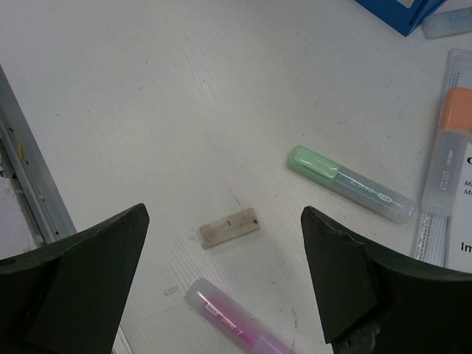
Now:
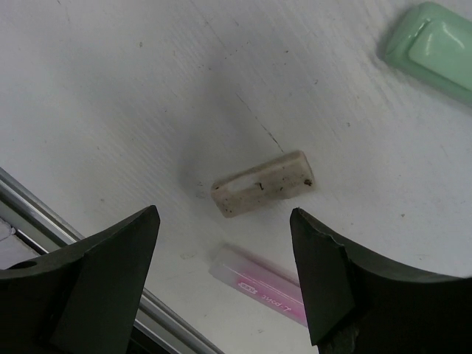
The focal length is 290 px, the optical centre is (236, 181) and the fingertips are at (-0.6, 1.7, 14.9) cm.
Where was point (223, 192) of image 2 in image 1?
[206, 227]
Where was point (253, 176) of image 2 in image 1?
[225, 218]
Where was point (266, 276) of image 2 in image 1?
[226, 303]
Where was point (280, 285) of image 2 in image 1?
[237, 308]
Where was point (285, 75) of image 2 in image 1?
[246, 172]
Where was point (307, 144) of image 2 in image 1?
[255, 205]
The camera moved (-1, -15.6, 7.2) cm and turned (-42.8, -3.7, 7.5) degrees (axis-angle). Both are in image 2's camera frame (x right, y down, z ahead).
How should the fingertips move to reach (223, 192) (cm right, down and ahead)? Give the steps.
Same point in image 1: (206, 227)
Lens distortion: small
Corrected for the turn = (206, 227) rotated by (42.8, 3.7, -7.5) degrees = (213, -9)
Disparity in y = -9 − 192 = -201 px
Pixels from centre = -9 − 181 = -190 px
Depth = (focal length × move down − pixels from centre × move ahead) / disparity = (290 × (-15.6) − (-190) × 7.2) / (-201) = (-4524 − (-1368)) / (-201) = -3156 / (-201) = 15.7 cm
Right of the camera = (x − centre x) × depth / focal length = (223 − 236) × 15.7 / 290 = -0.7 cm
Down from the camera = (y − centre y) × depth / focal length = (192 − 181) × 15.7 / 290 = 0.6 cm
From the fingertips = (right, down, depth) − fingertips = (-0.7, 0.6, 15.7) − (-0.6, 1.7, 14.9) = (-0.1, -1.1, 0.8) cm
If I closed now, would that point be between the fingertips? maybe
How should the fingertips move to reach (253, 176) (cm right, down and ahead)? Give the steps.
Same point in image 1: (225, 218)
Lens distortion: small
Corrected for the turn = (225, 218) rotated by (42.8, 3.7, -7.5) degrees = (233, -25)
Disparity in y = -25 − 176 = -201 px
Pixels from centre = -25 − 181 = -206 px
Depth = (focal length × move down − pixels from centre × move ahead) / disparity = (290 × (-15.6) − (-206) × 7.2) / (-201) = (-4524 − (-1483.2)) / (-201) = -3040.8 / (-201) = 15.1 cm
Right of the camera = (x − centre x) × depth / focal length = (253 − 236) × 15.1 / 290 = 0.9 cm
Down from the camera = (y − centre y) × depth / focal length = (176 − 181) × 15.1 / 290 = -0.3 cm
From the fingertips = (right, down, depth) − fingertips = (0.9, -0.3, 15.1) − (-0.6, 1.7, 14.9) = (1.5, -2.0, 0.2) cm
If I closed now, would that point be between the fingertips? no
